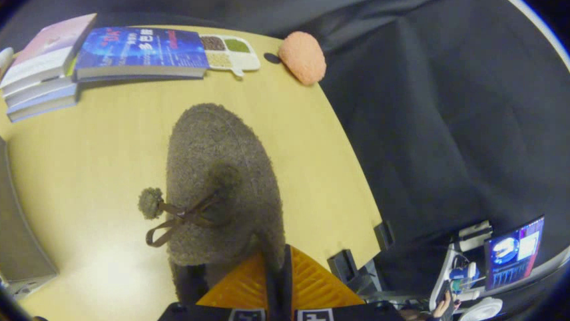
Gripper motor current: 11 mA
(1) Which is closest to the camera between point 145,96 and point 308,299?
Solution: point 308,299
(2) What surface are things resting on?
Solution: They are resting on a light, wood-coloured tabletop.
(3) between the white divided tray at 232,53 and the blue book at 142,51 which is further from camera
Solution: white divided tray
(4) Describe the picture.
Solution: A gripper with orange fingers is at a fuzzy brown slipper-like item with a bow and pom-poms, on a table that also holds books, a small divided tray and a fuzzy orange object.
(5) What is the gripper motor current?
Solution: 11 mA
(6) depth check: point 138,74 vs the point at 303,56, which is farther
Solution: point at 303,56
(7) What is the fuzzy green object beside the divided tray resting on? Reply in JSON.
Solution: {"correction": "the fuzzy object beside the divided tray is orange, not green", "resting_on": "table"}
